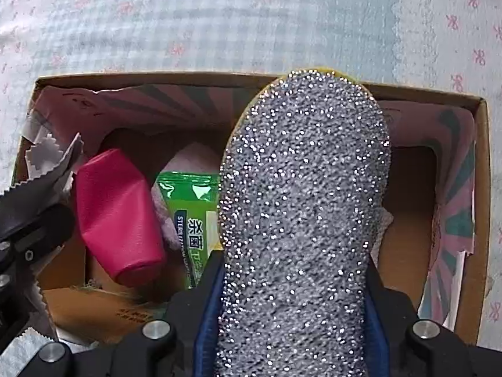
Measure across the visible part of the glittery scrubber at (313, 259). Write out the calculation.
Physical size ≈ 4.1 cm
Endpoints: (224, 248), (366, 266)
Apparent size = √((366 - 224)² + (266 - 248)²) = 143 px
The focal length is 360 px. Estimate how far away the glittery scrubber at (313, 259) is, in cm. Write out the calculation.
Depth = focal length · physical size / apparent size = 360 · 4.1 / 143 = 10.3 cm
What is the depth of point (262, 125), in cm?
10.8
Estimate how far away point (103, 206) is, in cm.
24.6
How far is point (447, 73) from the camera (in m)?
0.279
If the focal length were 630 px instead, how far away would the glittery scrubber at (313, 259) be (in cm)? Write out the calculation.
Depth = focal length · physical size / apparent size = 630 · 4.1 / 143 = 18.1 cm
